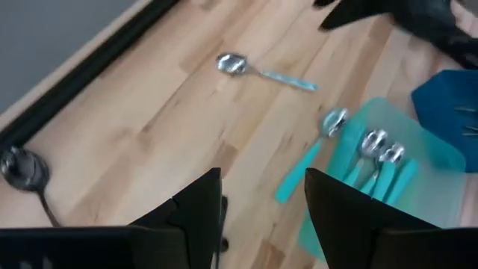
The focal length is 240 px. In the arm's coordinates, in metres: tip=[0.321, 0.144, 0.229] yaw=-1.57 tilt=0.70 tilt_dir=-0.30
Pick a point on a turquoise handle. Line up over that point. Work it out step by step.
Turquoise handle: at (296, 175)
Spot straight below the gripper: (208, 203)
Error right in the image ≈ 0.127 m
Error up in the image ≈ 0.042 m
Image right, in the arm's axes = (cos(yaw), sin(yaw)) = (cos(-1.57), sin(-1.57)) = (0.001, -1.000)
Image up, in the arm's axes = (-sin(yaw), cos(yaw)) = (1.000, 0.001)
Move = error right × image right + error up × image up = 0.127 × (0.001, -1.000) + 0.042 × (1.000, 0.001) = (0.042, -0.127) m
Target = tip + move = (0.321, 0.144) + (0.042, -0.127) = (0.363, 0.017) m
Distance to move = √(0.042² + (-0.127)²) = 0.134 m
Lined up before moving (within 0.02 m)? 0.134 ≥ 0.02, so no
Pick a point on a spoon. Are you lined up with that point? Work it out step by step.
Spoon: at (334, 119)
Spot straight below the gripper: (208, 203)
Error right in the image ≈ 0.197 m
Error up in the image ≈ 0.133 m
Image right, in the arm's axes = (cos(yaw), sin(yaw)) = (cos(-1.57), sin(-1.57)) = (0.001, -1.000)
Image up, in the arm's axes = (-sin(yaw), cos(yaw)) = (1.000, 0.001)
Move = error right × image right + error up × image up = 0.197 × (0.001, -1.000) + 0.133 × (1.000, 0.001) = (0.133, -0.197) m
Target = tip + move = (0.321, 0.144) + (0.133, -0.197) = (0.454, -0.053) m
Distance to move = √(0.133² + (-0.197)²) = 0.238 m
Lined up (within 0.02 m)? 0.238 ≥ 0.02, so no
